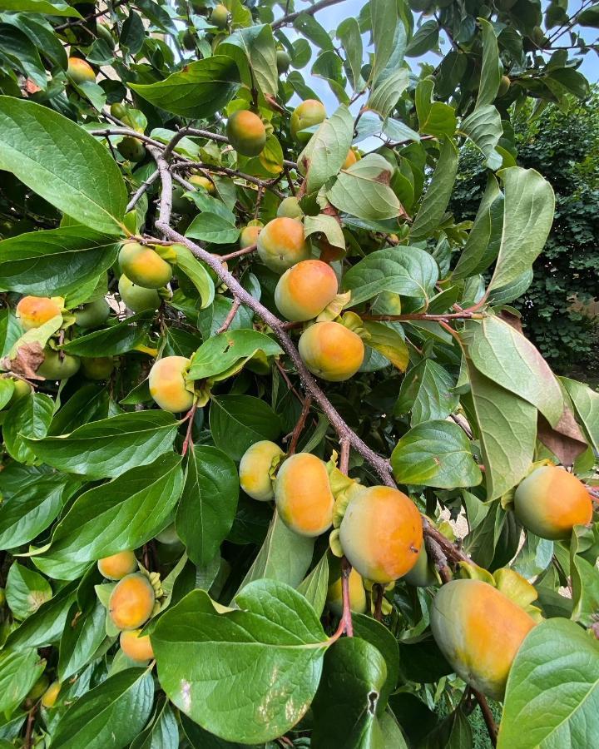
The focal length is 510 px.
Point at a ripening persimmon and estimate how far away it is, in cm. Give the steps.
Pixel: (478, 632)
Edges: (457, 580), (502, 696)
Size in the image = sqrt((502 - 457)**2 + (696 - 580)**2) = 124 px
True size ~ 7.5 cm
Depth = focal length * true size / size in the image = 510 * 7.5 / 124 = 30.8 cm
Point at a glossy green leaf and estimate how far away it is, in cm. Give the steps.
Pixel: (111, 443)
Edges: (42, 458), (175, 430)
Size in the image = sqrt((175 - 42)**2 + (458 - 430)**2) = 136 px
True size ~ 11.0 cm
Depth = focal length * true size / size in the image = 510 * 11.0 / 136 = 41.2 cm
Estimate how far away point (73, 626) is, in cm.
51.5
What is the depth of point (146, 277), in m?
0.434
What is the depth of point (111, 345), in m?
0.513
